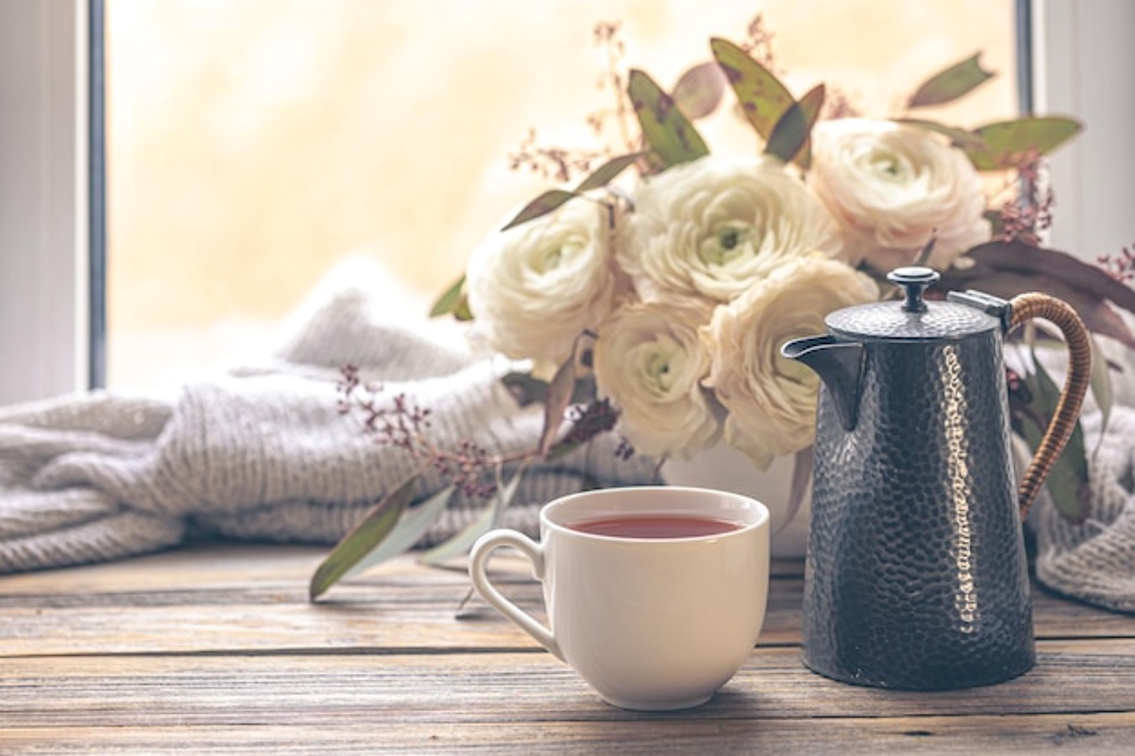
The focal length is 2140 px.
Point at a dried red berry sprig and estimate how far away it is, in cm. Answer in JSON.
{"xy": [465, 455], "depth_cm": 104.8}
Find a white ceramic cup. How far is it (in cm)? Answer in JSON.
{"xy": [644, 591], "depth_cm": 83.4}
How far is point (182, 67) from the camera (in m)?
1.34
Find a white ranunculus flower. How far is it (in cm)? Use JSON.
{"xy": [720, 229], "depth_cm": 98.6}
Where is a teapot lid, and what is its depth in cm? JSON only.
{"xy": [920, 312], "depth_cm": 86.5}
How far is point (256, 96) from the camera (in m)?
1.35
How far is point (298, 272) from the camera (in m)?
1.37
